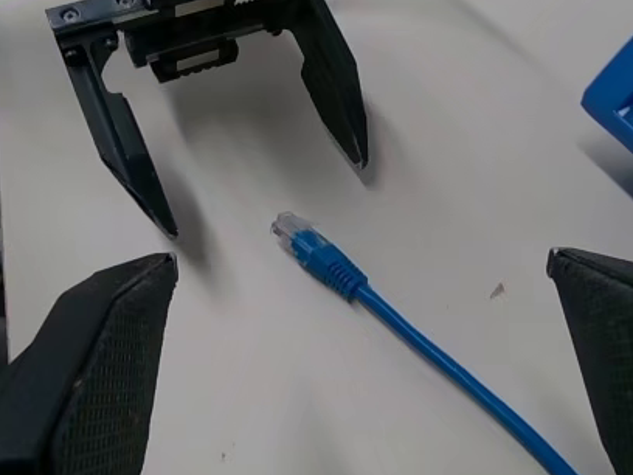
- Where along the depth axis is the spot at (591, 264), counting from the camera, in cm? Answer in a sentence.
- From the lens, the spot at (591, 264) is about 9.2 centimetres away.
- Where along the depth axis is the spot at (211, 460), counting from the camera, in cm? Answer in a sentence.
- From the lens, the spot at (211, 460) is about 18.9 centimetres away.
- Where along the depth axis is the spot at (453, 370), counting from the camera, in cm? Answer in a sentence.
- From the lens, the spot at (453, 370) is about 18.8 centimetres away.
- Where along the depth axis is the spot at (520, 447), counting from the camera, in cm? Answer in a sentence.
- From the lens, the spot at (520, 447) is about 17.9 centimetres away.
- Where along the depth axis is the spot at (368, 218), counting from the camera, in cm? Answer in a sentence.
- From the lens, the spot at (368, 218) is about 23.1 centimetres away.
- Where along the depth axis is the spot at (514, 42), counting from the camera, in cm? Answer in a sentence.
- From the lens, the spot at (514, 42) is about 27.8 centimetres away.
